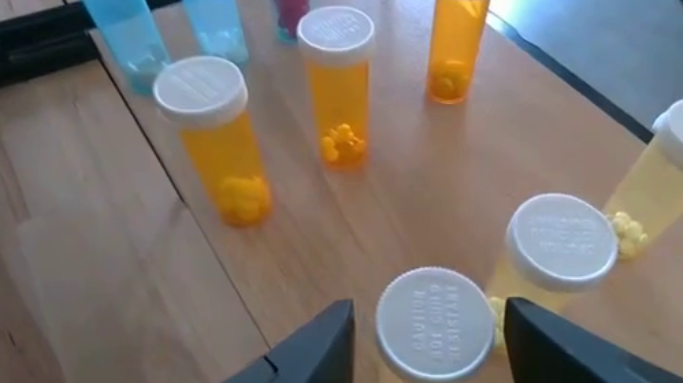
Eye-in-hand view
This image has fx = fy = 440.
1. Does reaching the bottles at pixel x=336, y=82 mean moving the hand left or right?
left
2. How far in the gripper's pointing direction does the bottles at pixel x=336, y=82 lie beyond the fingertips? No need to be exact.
7 centimetres
